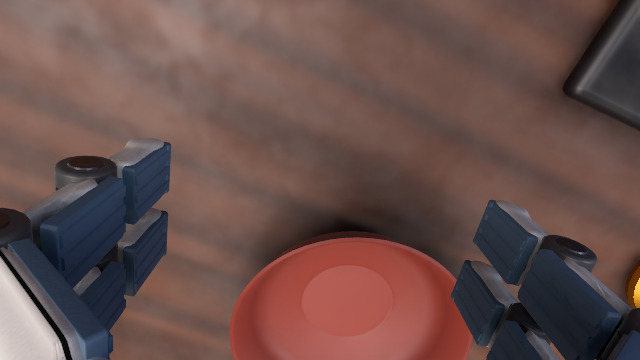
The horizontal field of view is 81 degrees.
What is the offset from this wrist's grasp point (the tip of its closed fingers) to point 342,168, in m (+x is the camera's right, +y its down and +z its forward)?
(0.016, -0.027, 0.134)

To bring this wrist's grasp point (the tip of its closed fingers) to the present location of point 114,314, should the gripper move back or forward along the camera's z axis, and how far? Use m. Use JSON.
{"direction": "back", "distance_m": 0.036}

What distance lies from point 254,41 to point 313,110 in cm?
6.0

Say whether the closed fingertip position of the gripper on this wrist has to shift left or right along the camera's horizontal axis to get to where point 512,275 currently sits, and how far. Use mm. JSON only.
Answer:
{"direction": "right", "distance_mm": 62}

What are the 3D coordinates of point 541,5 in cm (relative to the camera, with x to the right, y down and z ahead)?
(14.2, -11.2, 23.9)

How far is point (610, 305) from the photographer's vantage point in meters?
0.09

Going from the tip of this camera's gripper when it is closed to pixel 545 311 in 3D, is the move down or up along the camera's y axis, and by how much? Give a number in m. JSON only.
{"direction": "down", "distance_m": 0.019}

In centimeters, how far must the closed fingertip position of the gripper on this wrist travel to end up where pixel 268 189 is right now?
14.7

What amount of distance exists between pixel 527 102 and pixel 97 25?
295mm

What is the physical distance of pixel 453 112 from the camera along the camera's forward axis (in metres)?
0.27

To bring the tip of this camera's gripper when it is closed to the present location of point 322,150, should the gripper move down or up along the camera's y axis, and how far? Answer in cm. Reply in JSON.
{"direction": "up", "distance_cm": 4.0}

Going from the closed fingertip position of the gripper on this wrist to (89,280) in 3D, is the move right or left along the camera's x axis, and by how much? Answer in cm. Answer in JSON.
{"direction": "left", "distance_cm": 6.5}

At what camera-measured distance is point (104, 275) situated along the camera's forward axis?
0.11 m

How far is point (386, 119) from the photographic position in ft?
0.88

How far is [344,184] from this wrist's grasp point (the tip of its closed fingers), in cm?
14.1

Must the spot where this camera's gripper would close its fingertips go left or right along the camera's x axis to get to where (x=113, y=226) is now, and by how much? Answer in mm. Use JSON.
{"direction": "left", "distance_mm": 58}

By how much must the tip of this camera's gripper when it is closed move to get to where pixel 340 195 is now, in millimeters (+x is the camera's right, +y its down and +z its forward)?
(14, -6, 143)

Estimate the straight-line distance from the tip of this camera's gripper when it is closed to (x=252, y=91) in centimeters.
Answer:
14.5

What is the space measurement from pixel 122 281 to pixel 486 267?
13.1 cm

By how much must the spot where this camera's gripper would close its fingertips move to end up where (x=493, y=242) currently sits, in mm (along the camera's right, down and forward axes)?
(62, 5, -11)
